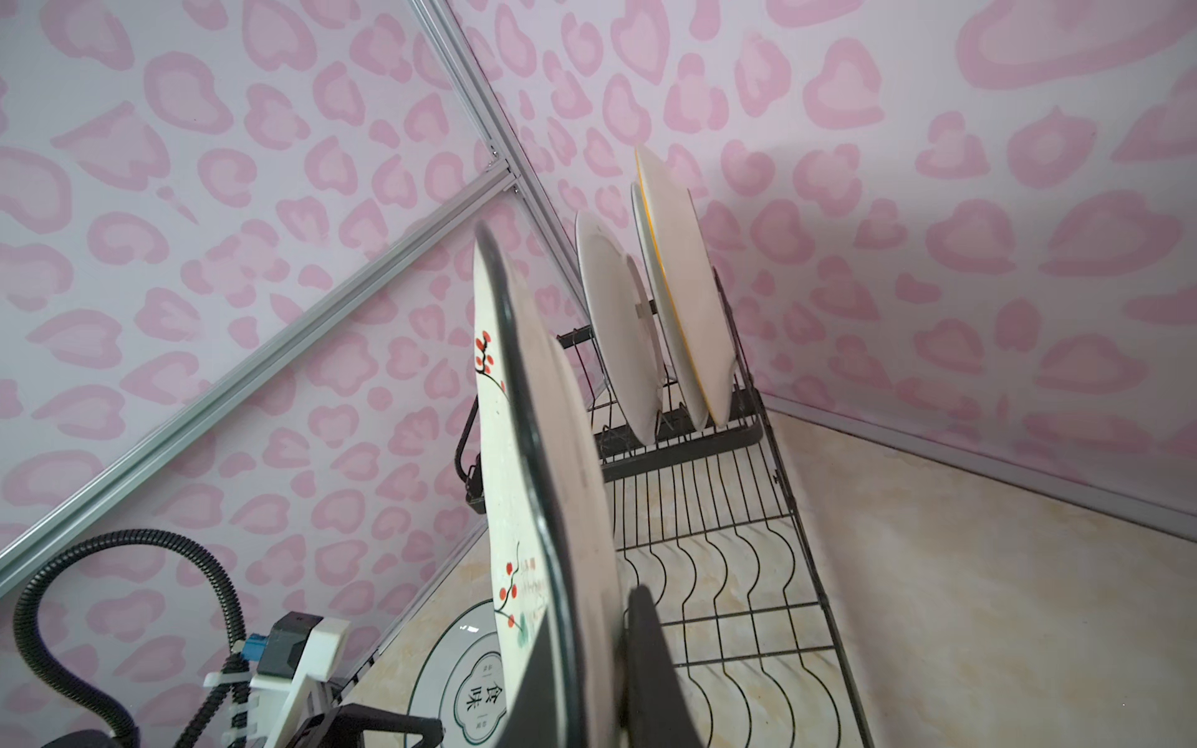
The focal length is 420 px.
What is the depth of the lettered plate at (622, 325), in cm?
30.9
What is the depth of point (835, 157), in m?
0.367
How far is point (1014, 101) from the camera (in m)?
0.274
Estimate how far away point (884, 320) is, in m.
0.435
